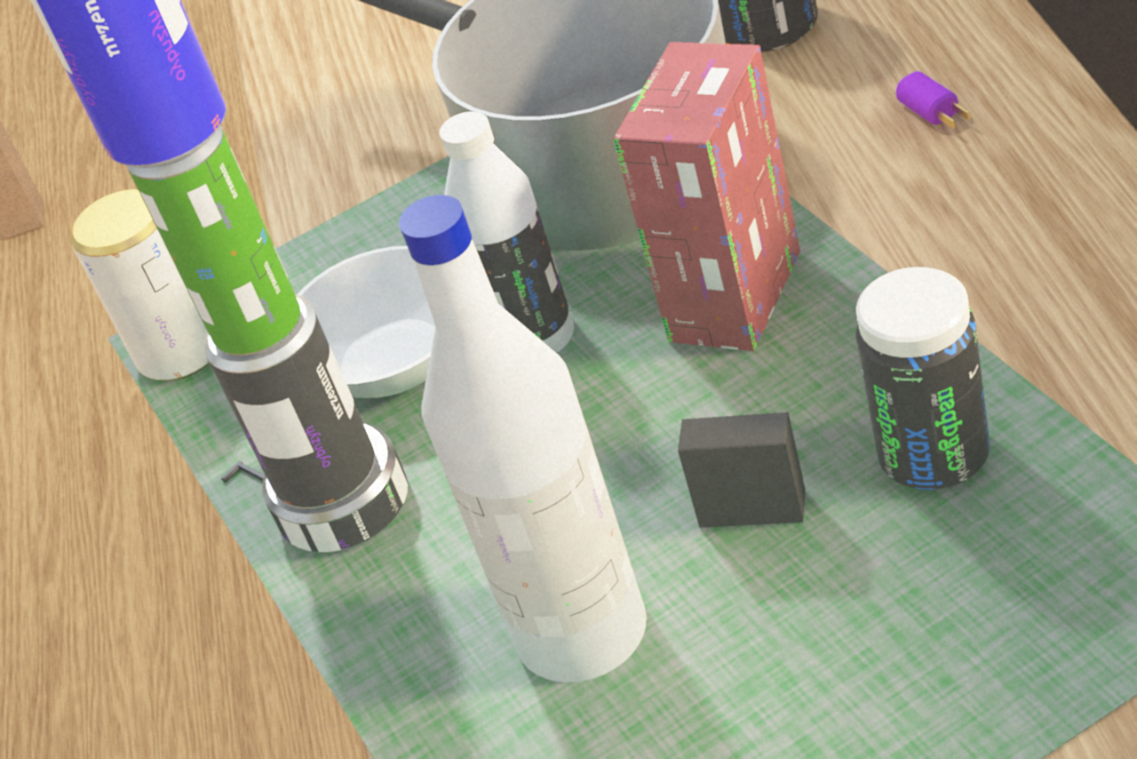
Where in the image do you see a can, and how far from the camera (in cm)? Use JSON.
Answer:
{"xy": [298, 415], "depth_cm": 108.5}

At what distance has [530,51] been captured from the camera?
1.41 m

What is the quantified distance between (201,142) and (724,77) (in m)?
0.33

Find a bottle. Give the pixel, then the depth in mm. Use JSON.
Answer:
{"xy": [506, 229], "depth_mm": 1170}

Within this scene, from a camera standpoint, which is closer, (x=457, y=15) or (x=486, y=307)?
(x=486, y=307)

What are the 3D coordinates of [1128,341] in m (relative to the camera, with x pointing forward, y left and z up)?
(1.133, -0.332, 0.022)

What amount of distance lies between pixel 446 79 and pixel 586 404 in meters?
0.28

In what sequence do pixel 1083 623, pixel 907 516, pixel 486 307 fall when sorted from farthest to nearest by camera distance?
pixel 907 516 → pixel 1083 623 → pixel 486 307

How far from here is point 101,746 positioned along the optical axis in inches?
83.08

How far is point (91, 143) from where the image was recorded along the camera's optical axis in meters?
3.02

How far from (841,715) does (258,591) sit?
1338 mm

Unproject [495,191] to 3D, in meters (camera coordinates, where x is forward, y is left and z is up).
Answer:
(1.158, 0.044, 0.114)

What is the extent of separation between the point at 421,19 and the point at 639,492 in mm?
427

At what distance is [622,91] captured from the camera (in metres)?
1.43

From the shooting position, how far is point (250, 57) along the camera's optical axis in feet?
5.27

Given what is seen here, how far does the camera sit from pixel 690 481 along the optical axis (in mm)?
1076

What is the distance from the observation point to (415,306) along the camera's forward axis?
1.30 metres

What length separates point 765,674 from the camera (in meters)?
1.02

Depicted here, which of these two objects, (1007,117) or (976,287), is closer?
(976,287)
